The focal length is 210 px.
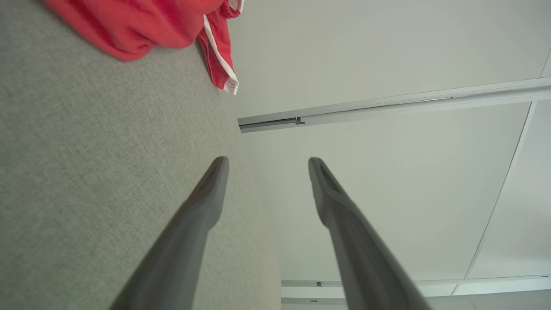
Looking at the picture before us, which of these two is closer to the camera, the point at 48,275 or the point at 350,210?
the point at 350,210

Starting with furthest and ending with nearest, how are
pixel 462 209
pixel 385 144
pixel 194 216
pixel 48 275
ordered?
1. pixel 462 209
2. pixel 385 144
3. pixel 48 275
4. pixel 194 216

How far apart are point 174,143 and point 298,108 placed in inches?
22.76

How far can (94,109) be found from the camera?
0.15 metres

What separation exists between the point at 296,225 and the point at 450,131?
0.75 m

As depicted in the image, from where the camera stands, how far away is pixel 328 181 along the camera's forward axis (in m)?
0.09

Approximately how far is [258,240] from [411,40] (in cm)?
70.6

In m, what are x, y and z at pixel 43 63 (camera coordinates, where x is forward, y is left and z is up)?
(0.123, 0.143, 0.052)

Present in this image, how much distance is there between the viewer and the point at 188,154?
255mm

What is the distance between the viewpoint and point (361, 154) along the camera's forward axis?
0.84 metres

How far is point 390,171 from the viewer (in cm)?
85.9

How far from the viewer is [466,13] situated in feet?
1.86

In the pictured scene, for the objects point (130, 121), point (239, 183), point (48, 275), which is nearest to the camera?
point (48, 275)

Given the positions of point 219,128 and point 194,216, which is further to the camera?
point 219,128

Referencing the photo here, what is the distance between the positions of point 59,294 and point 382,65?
0.80 meters

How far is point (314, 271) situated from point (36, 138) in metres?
1.38

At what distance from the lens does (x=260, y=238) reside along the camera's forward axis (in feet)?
1.64

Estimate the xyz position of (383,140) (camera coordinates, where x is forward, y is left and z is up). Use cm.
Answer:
(79.7, -41.0, 2.9)

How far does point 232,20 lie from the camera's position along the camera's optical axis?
0.64 meters

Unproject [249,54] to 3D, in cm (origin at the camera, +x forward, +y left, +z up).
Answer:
(68.4, 8.2, 30.3)

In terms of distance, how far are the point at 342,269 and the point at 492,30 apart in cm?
88.6

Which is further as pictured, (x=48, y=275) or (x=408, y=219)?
(x=408, y=219)

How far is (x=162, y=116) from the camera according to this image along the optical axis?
220 millimetres
